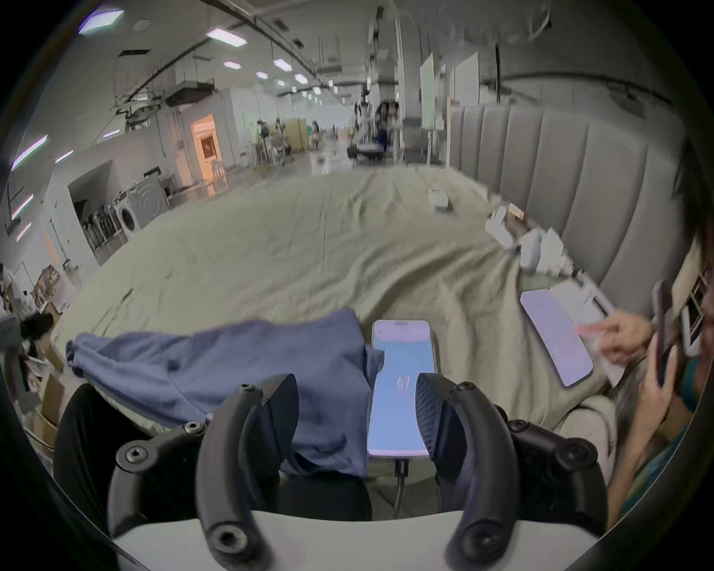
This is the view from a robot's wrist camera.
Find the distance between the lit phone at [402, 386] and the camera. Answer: 24.2 cm
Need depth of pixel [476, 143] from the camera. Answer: 65.3 cm
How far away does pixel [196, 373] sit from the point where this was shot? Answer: 23.9 cm
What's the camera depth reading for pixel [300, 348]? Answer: 28.8 cm
